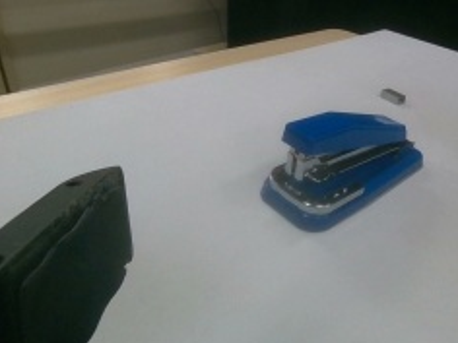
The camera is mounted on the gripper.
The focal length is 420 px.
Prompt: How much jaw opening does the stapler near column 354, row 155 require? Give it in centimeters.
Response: 7.2 cm

